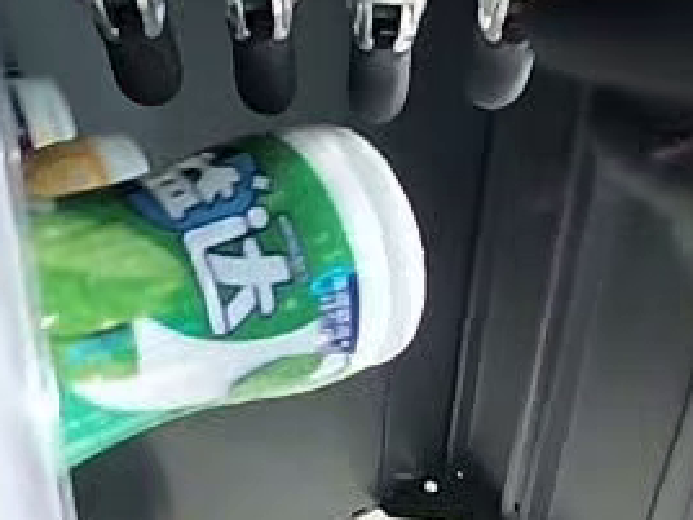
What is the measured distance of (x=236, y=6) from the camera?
0.172 meters

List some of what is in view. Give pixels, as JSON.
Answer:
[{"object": "tub", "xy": [223, 285]}]

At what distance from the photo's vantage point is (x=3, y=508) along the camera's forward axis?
114 mm

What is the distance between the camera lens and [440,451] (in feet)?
2.363

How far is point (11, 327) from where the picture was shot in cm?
10.8

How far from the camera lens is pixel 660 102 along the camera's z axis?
0.209ft

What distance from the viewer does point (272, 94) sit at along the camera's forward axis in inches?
7.70

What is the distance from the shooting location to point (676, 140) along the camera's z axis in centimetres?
6.5
